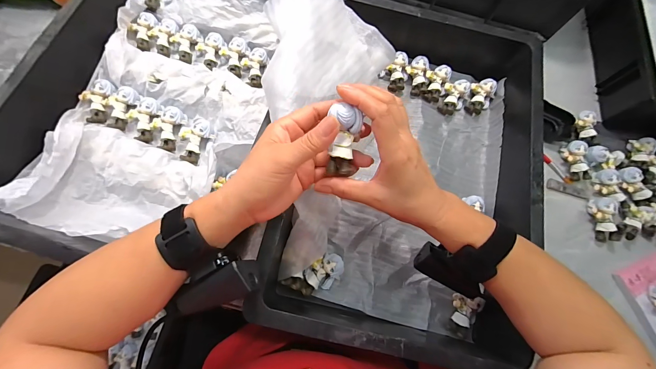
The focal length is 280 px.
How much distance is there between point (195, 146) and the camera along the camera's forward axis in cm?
38.3

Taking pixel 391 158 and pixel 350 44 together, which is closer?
pixel 391 158

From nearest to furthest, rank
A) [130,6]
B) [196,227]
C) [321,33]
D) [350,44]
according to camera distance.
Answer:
[196,227]
[321,33]
[350,44]
[130,6]

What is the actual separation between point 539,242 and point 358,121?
10.36 inches

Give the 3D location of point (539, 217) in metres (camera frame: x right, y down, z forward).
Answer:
(0.250, 0.039, 0.334)

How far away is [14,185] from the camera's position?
0.329 meters

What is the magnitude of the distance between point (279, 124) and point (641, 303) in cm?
50.5

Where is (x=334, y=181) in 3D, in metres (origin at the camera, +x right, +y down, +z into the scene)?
(0.006, -0.002, 0.259)

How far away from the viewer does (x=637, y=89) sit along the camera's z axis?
0.409 meters

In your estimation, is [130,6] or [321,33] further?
[130,6]

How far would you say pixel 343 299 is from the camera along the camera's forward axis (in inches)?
14.18

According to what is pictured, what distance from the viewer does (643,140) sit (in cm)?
42.9

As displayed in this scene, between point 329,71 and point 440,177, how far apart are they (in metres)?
0.223

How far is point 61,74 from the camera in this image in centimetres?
35.8

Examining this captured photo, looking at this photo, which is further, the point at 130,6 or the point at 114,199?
the point at 130,6

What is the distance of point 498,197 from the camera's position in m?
0.394

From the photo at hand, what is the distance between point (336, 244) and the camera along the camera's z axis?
379 mm

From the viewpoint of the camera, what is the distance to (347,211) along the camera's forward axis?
39.7 cm

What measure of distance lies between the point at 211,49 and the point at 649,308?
686 millimetres

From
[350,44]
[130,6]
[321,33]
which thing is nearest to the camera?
[321,33]

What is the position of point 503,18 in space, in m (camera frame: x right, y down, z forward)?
(0.297, -0.282, 0.480)

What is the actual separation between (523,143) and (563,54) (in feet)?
0.933

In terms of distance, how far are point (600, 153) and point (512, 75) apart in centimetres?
17.5
